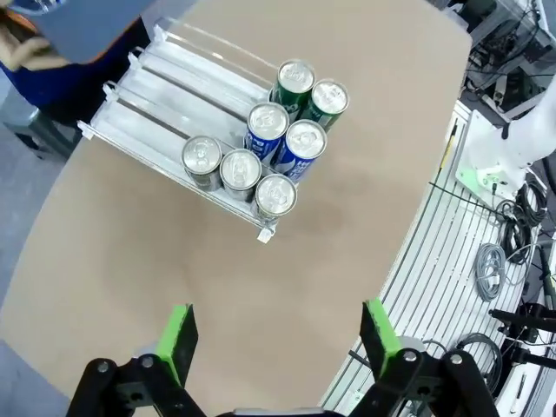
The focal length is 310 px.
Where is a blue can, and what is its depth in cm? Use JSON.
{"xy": [304, 145], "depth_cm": 38.2}
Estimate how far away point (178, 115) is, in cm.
50.0
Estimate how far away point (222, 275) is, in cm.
48.5
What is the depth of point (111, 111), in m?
0.482
